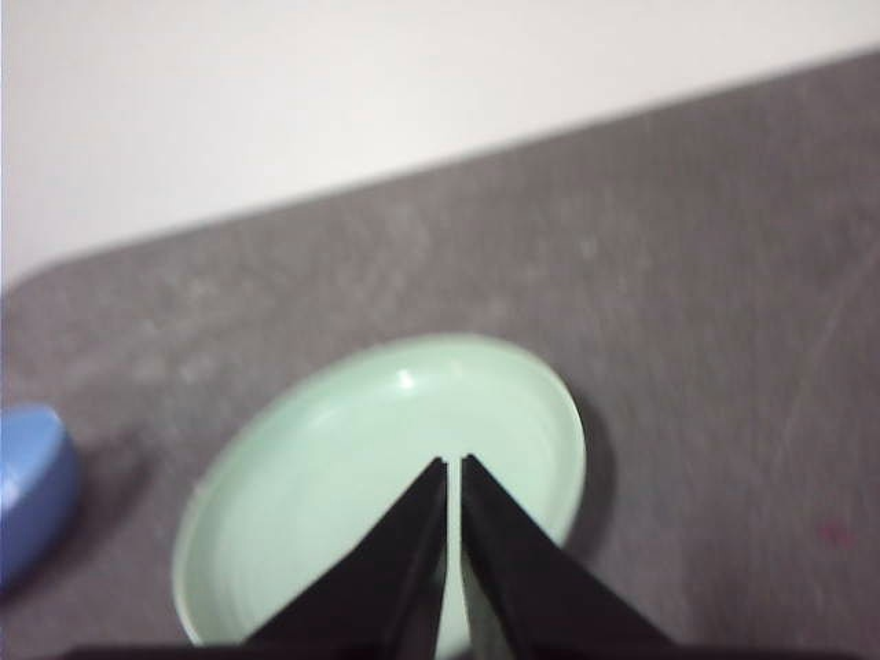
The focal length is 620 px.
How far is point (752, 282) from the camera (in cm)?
36.7
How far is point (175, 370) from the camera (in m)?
0.512
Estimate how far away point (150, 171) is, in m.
0.775
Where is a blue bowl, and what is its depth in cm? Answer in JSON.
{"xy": [30, 488], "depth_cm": 33.2}
